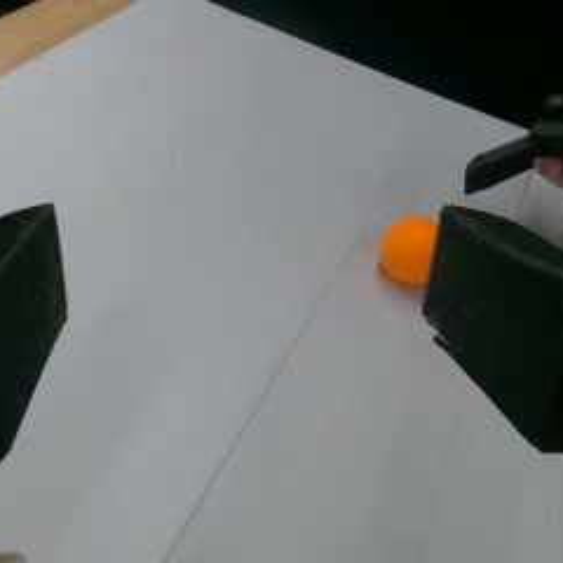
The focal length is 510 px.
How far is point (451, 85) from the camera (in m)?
0.85
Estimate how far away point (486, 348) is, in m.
0.09
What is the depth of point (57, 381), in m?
0.25
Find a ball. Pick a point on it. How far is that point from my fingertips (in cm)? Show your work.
Where the fingertips would meet: pixel (235, 259), depth ≈ 10.8 cm
Ball: pixel (407, 249), depth ≈ 29.6 cm
Forward = object depth − fingertip depth = 29.6 − 10.8 = 18.8 cm
Right of the fingertips ≈ 10.8 cm
Down from the fingertips ≈ -1.4 cm
Total distance = √(forward² + right² + down²) = √(18.8² + 10.8² + (-1.4)²) = 21.7 cm
